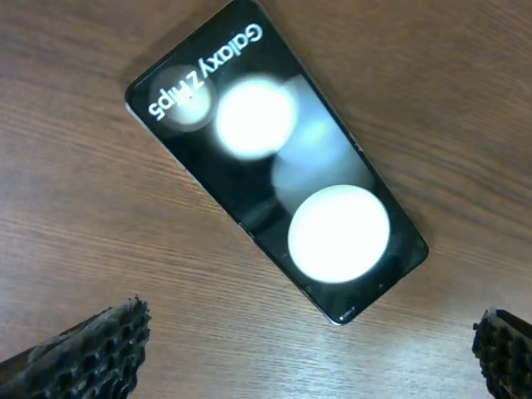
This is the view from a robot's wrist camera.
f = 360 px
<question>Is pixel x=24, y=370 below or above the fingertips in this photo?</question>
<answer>In the photo, pixel x=24, y=370 is below the fingertips.</answer>
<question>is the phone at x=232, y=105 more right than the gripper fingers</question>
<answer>no</answer>
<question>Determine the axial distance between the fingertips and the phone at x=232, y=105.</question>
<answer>That'd be 9.3 cm.</answer>
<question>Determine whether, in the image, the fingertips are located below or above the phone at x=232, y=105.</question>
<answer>The fingertips appear below the phone at x=232, y=105 in the image.</answer>
